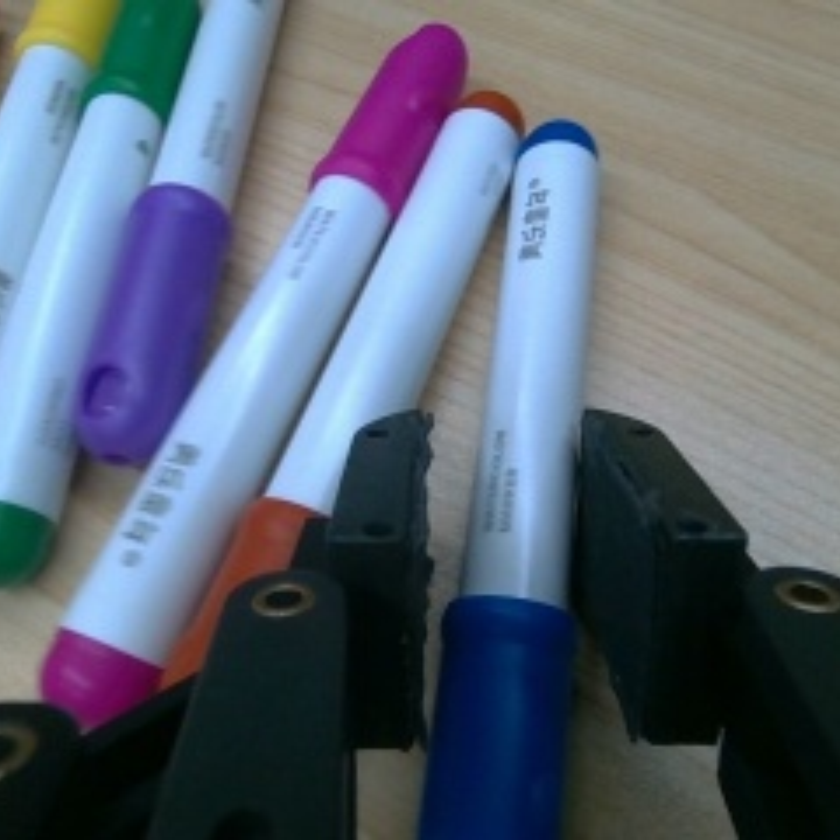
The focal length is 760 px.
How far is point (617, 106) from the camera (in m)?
0.154
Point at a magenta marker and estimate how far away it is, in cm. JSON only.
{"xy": [138, 596], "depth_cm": 8.7}
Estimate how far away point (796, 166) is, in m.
0.145
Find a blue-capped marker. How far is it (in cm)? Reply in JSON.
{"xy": [495, 775], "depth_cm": 7.4}
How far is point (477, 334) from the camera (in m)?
0.128
